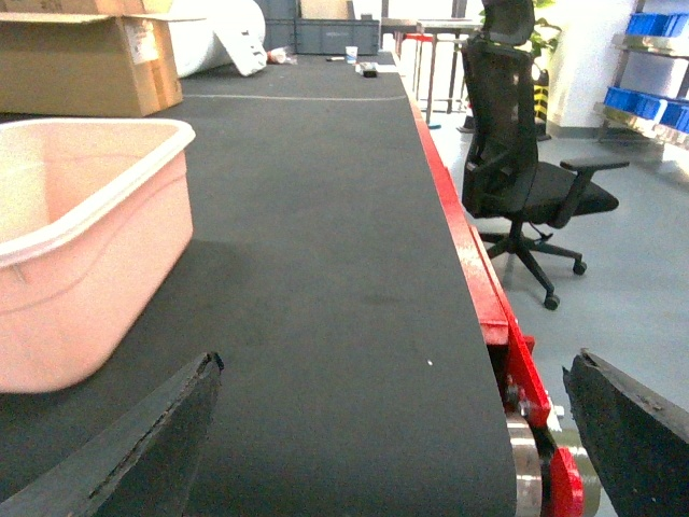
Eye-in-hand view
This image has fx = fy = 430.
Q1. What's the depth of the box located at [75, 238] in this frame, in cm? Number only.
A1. 29.9

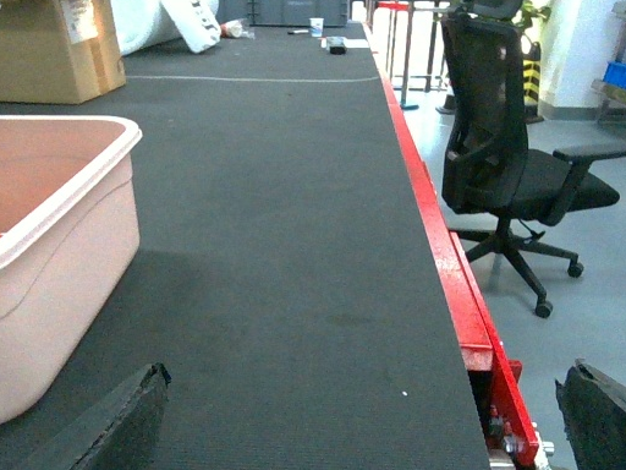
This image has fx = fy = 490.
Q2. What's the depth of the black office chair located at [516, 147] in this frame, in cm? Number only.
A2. 156.6

